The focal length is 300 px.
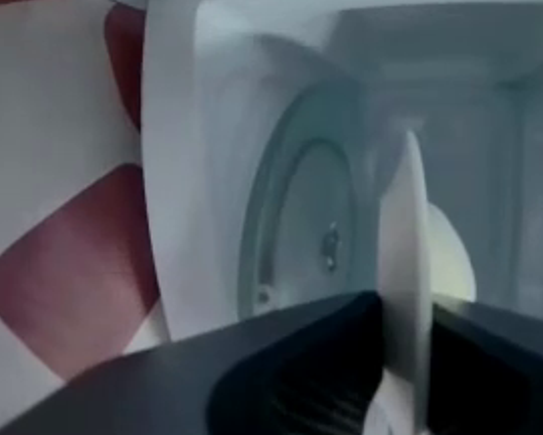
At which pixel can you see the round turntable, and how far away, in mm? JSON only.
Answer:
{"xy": [304, 232], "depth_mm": 202}

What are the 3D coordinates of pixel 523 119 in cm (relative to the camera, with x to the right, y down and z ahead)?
(24.6, -8.8, 21.9)

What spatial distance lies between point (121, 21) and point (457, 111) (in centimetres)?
29.2

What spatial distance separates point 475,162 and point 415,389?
267 millimetres

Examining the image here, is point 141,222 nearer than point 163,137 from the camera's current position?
No

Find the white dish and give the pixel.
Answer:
(407,232)

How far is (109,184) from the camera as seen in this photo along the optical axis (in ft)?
0.43

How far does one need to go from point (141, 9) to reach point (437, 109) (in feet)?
0.89

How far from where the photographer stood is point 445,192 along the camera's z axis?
0.29m

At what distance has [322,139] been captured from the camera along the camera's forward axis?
0.22m

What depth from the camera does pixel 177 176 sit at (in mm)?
120

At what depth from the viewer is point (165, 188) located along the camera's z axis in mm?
124

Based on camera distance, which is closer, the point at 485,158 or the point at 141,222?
the point at 141,222

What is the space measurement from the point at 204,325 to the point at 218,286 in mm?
19

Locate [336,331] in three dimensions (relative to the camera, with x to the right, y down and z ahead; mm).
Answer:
(17, 33, 88)

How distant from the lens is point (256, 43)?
0.367ft

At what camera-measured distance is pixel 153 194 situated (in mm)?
126

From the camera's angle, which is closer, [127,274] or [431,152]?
[127,274]

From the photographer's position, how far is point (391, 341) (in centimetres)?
10.2

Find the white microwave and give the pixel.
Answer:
(535,172)
